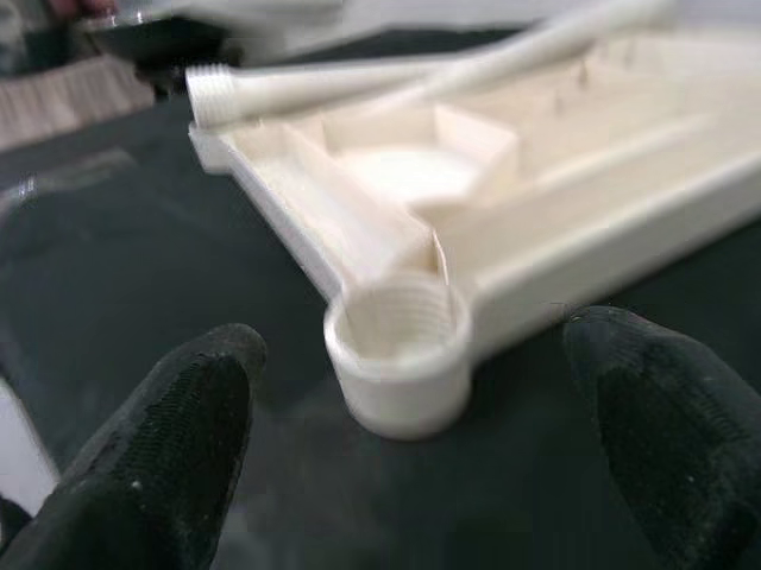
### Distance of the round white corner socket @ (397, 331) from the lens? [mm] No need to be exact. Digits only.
199

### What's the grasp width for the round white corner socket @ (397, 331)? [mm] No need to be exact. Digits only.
52

